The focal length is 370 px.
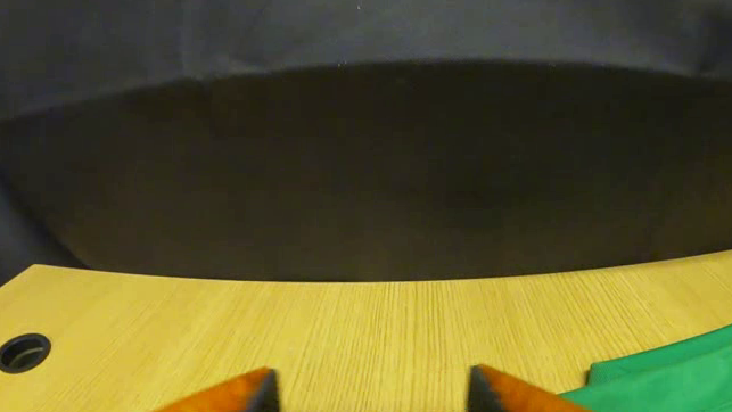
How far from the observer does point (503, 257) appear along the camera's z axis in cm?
24.9

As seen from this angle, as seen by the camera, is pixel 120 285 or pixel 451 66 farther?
pixel 120 285

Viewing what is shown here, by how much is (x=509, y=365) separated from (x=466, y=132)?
0.160m

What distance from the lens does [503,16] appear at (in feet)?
0.581

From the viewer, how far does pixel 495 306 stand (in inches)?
9.07

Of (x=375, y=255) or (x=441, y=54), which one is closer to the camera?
(x=441, y=54)

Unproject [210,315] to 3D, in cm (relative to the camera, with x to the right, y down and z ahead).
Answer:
(-12.1, 9.4, 25.0)

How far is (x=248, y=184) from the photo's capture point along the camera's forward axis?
0.788ft

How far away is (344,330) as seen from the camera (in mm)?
228

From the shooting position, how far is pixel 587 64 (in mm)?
180

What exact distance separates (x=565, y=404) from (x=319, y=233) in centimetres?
19.8

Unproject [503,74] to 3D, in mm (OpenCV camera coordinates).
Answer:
(79, -88, 190)

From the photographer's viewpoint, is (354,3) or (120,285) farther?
(120,285)

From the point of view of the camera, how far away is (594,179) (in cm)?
21.3

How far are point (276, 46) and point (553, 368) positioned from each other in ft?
0.888

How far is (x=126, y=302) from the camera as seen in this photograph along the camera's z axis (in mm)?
267

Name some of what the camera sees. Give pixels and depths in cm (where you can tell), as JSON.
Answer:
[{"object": "shirt", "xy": [729, 398]}, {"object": "counter", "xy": [364, 331], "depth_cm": 22.4}]

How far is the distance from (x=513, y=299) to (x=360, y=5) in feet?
0.790
